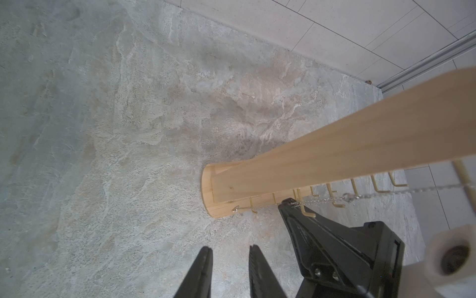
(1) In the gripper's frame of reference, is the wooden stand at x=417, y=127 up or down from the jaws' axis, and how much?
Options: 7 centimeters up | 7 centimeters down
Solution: 7 centimeters up
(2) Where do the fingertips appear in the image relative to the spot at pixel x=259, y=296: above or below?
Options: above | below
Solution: above
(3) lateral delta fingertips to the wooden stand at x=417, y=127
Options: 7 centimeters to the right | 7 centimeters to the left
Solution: 7 centimeters to the right
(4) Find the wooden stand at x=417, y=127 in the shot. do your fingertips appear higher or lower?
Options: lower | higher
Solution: lower
